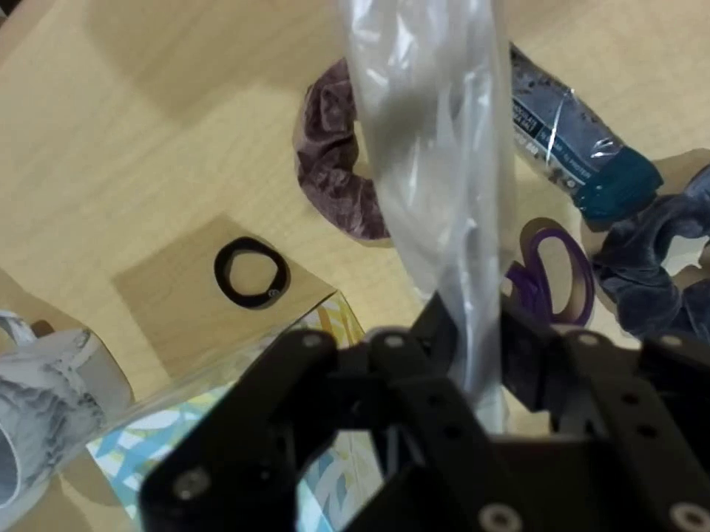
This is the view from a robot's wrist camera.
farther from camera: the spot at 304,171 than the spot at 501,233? Yes
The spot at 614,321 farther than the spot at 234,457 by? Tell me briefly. 224 mm behind.
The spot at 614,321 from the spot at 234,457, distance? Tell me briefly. approx 282 mm
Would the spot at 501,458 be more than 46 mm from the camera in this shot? Yes
